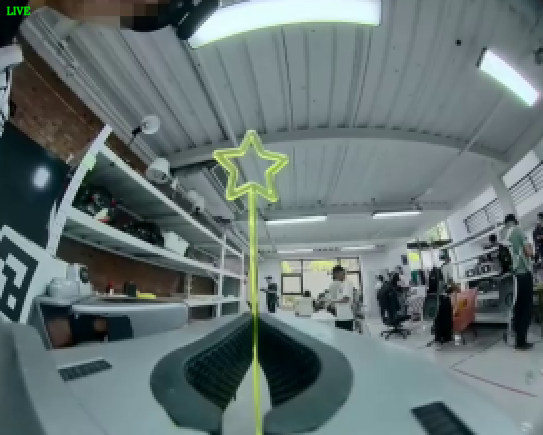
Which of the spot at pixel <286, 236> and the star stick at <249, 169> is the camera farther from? The spot at pixel <286, 236>, I'd say.
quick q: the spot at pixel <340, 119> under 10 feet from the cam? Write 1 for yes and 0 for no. 1
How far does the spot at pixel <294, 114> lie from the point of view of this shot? Roughly 5.7 feet.
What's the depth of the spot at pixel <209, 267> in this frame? Estimated at 6.6 feet.
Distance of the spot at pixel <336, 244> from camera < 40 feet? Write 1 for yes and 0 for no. 1
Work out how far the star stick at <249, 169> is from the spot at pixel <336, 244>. About 13.7 feet.
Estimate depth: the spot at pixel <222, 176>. Depth: 7.5 feet.
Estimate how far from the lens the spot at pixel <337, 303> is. That's 7.5 feet.
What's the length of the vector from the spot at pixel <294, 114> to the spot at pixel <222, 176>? Close to 4.2 feet.
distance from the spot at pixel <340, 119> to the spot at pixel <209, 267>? They're about 8.2 feet apart.
